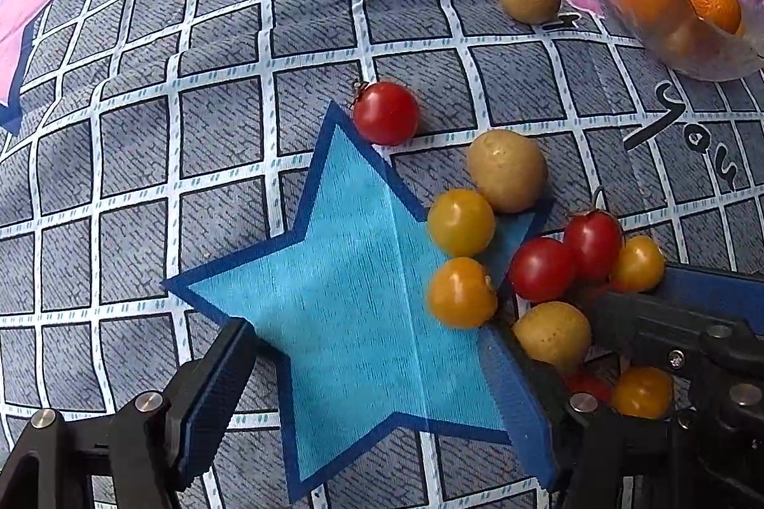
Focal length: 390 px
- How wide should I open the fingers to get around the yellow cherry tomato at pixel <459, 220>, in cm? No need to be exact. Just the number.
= 2
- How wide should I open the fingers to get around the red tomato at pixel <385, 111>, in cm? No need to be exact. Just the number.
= 2
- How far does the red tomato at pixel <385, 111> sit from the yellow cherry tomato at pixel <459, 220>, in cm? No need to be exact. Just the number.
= 4
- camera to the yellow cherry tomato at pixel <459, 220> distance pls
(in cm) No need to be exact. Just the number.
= 12
